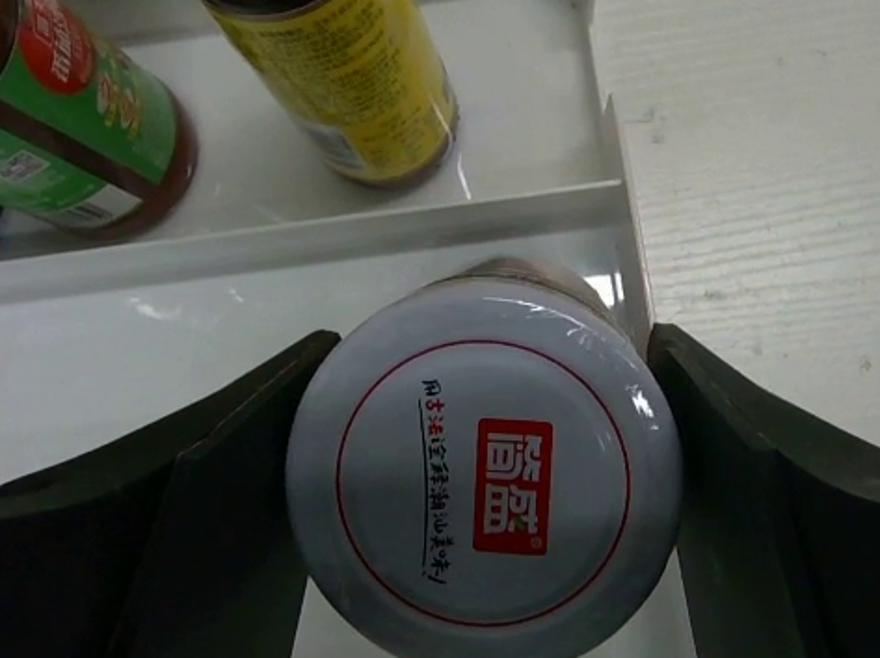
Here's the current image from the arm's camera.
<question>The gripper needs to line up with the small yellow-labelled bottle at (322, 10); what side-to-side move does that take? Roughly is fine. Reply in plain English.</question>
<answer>About 3 cm to the left.</answer>
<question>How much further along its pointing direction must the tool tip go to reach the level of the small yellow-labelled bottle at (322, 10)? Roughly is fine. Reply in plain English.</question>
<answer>I'd say 3 cm.</answer>
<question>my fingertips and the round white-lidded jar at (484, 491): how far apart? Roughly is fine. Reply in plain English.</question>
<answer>The round white-lidded jar at (484, 491) is 5 cm away.</answer>
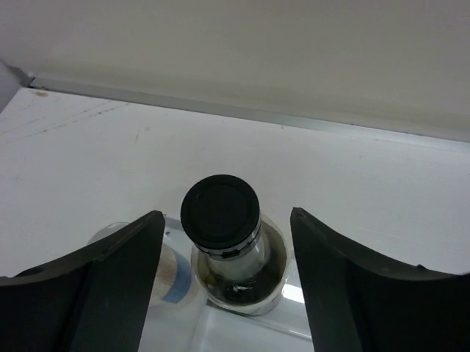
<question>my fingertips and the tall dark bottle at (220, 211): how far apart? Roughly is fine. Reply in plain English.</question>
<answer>The tall dark bottle at (220, 211) is 3 cm away.</answer>
